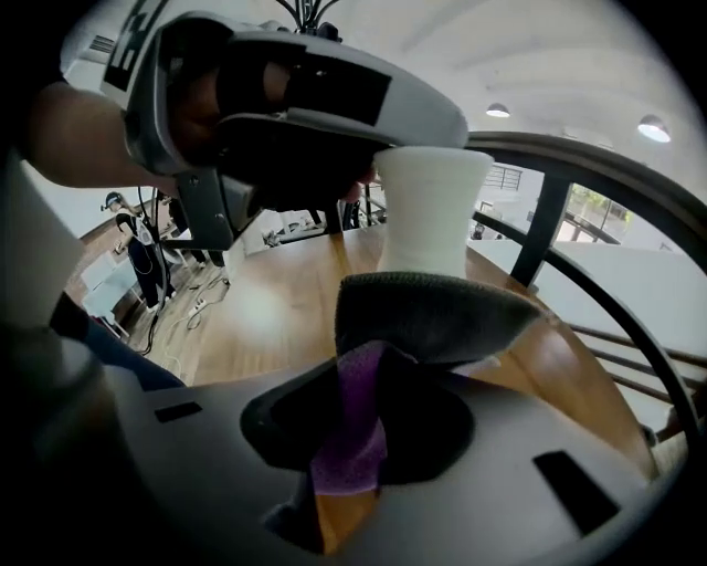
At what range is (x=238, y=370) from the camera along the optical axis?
19.6 centimetres

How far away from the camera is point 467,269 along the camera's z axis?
13.50 inches

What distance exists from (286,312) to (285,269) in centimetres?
15.1

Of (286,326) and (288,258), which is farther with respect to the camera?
(288,258)

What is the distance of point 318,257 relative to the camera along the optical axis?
42.6 centimetres

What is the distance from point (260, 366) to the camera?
204 millimetres

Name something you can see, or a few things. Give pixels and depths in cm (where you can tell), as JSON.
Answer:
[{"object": "wooden table", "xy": [266, 311], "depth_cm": 28.9}, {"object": "purple-and-grey cloth", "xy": [431, 315]}, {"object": "white flower pot", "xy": [433, 210]}]

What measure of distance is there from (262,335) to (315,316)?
0.096 meters

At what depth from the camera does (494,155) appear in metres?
0.271

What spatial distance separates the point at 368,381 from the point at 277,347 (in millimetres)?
196

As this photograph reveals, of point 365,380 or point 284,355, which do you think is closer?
point 365,380

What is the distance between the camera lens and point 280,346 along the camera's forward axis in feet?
0.753

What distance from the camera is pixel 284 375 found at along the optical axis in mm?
194

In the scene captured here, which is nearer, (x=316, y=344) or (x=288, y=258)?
(x=316, y=344)

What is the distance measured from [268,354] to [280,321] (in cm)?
6.4

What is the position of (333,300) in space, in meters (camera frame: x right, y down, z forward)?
(-0.046, 0.041, 0.301)

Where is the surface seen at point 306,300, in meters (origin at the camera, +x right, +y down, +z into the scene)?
(-0.098, 0.042, 0.305)

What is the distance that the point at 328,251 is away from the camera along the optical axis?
445mm
